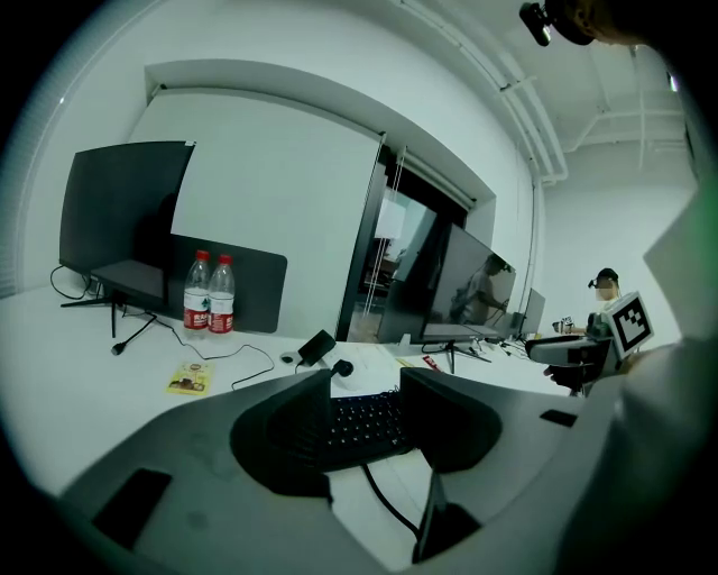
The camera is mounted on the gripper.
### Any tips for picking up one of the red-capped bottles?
Grip it gently around the body and keep it upright, since the thin plastic can crush and the other bottle is right next to it.

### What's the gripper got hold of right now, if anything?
Looks like the black keyboard, between its jaws.

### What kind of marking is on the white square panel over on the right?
It has a black and white blocky fiducial-style pattern, like an AR tag.

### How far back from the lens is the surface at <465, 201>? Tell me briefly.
The surface at <465, 201> sits about 1.032 meters away.

